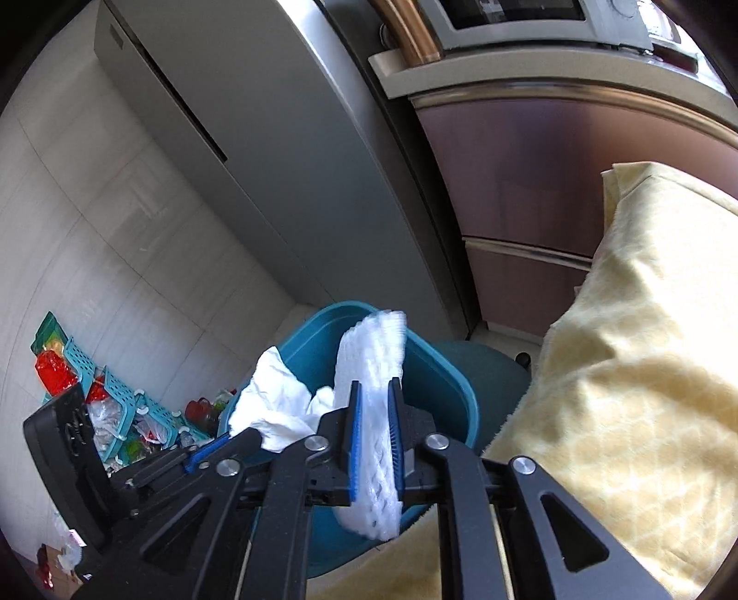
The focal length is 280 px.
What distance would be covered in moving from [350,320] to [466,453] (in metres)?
0.196

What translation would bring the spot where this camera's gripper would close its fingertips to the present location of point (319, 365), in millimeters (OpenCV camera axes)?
(-53, 9, 152)

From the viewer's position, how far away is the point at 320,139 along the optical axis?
1.375 feet

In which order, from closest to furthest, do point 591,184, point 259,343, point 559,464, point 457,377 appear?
point 559,464, point 457,377, point 591,184, point 259,343

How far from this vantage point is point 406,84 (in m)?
0.328

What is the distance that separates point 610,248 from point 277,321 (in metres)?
1.431

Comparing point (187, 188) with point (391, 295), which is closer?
point (391, 295)

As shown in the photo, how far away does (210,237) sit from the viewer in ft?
3.430

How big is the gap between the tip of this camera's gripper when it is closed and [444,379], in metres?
0.068

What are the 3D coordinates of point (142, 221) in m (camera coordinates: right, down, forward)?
(-0.914, -0.392, 0.805)

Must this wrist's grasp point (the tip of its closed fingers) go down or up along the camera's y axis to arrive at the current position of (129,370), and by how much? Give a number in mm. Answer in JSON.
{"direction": "down", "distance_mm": 182}

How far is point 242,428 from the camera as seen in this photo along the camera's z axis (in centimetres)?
17.5

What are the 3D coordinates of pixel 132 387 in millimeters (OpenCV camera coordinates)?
(-1059, 302, 899)

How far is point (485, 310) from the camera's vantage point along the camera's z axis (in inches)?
29.67

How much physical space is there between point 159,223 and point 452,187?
3.584 feet

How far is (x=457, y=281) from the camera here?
691 mm

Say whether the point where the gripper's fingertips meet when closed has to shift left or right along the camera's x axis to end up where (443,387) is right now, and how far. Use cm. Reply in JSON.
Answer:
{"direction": "right", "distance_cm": 4.8}

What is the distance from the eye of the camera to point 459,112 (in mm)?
335

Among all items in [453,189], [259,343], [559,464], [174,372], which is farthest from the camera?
[259,343]

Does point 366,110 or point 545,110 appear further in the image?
point 366,110

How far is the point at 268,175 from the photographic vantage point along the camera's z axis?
1.958 ft

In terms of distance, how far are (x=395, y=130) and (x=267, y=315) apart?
3.761 feet

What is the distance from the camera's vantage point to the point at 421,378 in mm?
212

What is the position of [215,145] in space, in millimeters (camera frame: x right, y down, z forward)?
(-437, -491, 596)

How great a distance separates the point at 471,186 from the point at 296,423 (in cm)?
47.7

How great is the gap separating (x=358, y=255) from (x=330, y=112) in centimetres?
39.3

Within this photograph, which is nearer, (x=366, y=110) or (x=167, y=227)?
(x=366, y=110)
